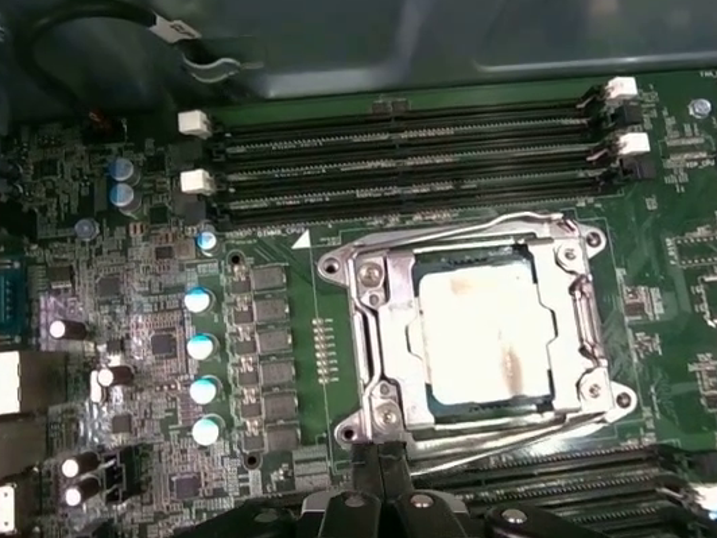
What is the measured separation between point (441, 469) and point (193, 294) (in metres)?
0.099

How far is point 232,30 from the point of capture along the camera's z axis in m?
0.157

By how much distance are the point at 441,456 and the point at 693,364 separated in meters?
0.096

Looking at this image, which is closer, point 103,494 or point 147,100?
point 103,494

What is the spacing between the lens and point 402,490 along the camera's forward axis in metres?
0.127

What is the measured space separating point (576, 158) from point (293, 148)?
0.103 m

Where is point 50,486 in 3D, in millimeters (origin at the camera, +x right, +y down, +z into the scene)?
(-98, 69, 167)

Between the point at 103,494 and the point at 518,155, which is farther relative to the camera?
the point at 518,155

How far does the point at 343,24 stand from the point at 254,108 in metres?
0.048

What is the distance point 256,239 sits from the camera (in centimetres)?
18.6

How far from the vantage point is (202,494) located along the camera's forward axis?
6.77 inches

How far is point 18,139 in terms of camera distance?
185 mm

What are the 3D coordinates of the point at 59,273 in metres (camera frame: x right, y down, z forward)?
(-0.101, 0.001, 0.178)

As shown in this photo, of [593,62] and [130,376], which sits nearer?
[130,376]

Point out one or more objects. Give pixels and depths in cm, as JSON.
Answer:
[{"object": "motherboard", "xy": [712, 263], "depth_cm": 19.8}]

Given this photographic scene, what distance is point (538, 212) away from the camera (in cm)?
19.3

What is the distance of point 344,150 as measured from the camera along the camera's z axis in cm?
19.0

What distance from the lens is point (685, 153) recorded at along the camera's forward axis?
0.204m
